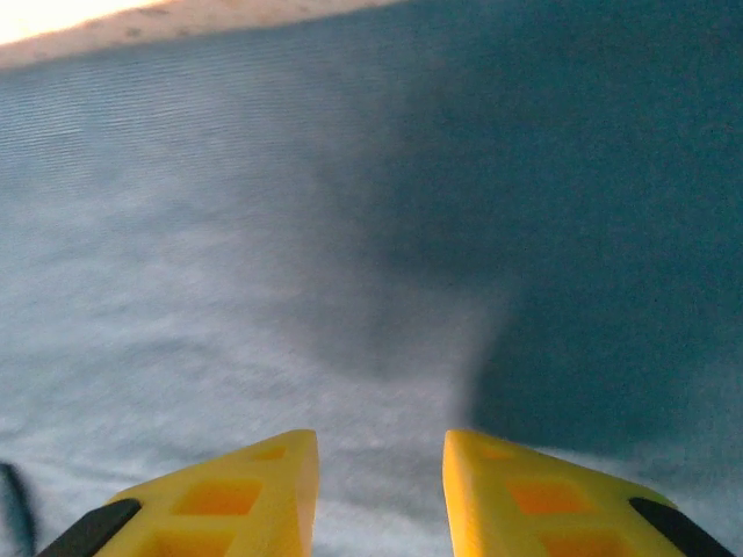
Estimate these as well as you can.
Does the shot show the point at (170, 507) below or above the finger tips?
Below.
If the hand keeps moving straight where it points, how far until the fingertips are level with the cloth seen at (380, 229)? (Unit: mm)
15
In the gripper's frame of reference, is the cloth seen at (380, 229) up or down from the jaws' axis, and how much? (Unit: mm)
up: 43
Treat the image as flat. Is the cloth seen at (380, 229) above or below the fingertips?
Above.
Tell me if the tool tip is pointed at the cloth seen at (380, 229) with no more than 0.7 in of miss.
No.
